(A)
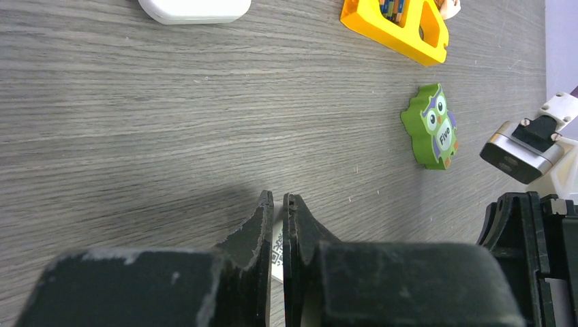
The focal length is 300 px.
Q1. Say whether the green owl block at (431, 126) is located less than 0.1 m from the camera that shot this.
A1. No

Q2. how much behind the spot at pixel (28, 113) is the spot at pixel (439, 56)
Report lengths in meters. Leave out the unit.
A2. 0.160

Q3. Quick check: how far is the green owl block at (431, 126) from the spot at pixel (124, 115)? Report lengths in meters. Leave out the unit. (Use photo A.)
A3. 0.229

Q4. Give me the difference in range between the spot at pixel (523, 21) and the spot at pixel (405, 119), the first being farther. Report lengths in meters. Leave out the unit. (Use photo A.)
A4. 0.235

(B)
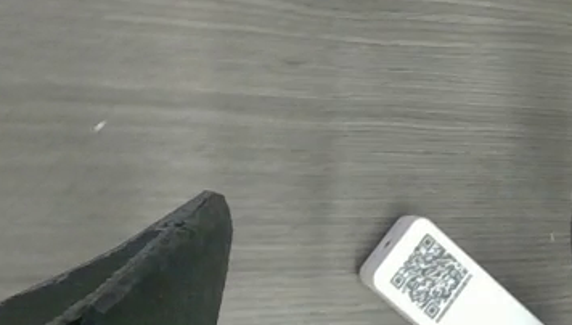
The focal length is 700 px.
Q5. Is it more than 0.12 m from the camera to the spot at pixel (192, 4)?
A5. Yes

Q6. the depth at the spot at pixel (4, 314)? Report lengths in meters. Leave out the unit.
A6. 0.095

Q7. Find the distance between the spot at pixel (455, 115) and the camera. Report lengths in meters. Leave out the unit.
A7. 0.307

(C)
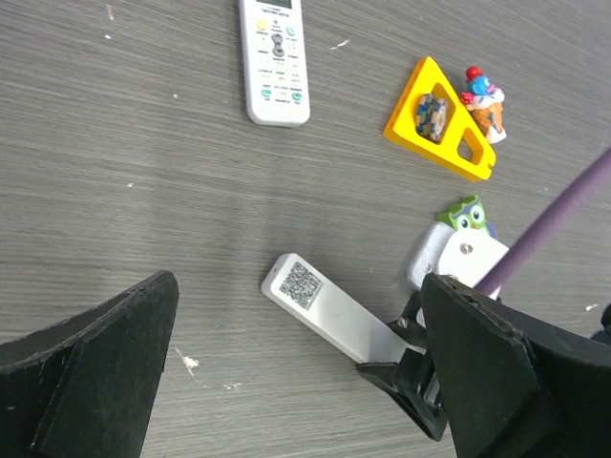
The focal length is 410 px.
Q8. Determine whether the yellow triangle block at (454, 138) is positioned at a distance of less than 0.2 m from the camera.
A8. No

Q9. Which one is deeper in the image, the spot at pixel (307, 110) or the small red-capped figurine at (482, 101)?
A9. small red-capped figurine at (482, 101)

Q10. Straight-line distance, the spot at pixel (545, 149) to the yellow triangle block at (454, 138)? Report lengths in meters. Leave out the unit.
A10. 0.175

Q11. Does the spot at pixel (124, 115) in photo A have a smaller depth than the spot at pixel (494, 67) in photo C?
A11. Yes

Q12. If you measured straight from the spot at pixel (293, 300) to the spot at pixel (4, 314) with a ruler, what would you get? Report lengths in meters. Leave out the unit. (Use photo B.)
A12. 0.202

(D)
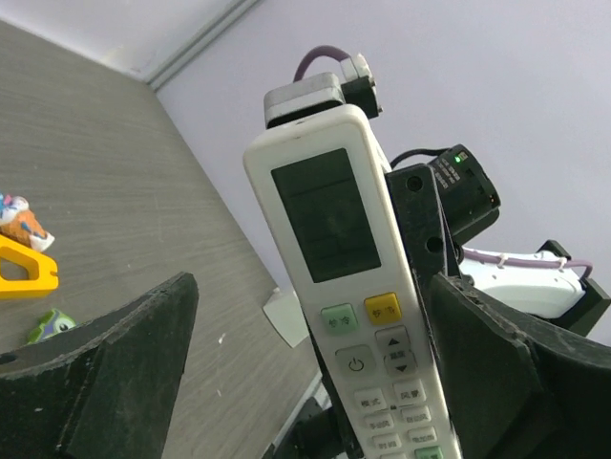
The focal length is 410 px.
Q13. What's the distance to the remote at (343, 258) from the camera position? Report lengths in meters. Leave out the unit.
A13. 0.118

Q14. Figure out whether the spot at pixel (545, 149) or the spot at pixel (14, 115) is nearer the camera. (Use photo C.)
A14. spot at pixel (14, 115)

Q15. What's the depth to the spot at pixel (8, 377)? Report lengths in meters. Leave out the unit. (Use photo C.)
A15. 0.064

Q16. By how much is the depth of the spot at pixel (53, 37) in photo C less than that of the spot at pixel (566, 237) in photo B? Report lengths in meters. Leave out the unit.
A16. 0.053

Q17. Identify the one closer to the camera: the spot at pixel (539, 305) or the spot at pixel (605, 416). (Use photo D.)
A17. spot at pixel (605, 416)

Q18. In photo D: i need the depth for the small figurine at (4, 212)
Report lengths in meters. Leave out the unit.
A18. 0.377

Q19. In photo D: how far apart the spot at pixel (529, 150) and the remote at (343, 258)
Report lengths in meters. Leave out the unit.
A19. 0.788

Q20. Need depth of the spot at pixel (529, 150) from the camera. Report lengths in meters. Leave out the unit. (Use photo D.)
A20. 0.765

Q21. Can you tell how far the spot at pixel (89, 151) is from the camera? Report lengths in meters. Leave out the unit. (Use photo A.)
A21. 0.114

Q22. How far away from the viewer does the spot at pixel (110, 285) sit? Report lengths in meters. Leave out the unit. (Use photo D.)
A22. 0.479

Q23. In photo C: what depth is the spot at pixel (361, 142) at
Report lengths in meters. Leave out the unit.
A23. 0.368

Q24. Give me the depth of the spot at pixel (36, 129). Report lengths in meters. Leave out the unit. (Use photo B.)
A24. 0.272

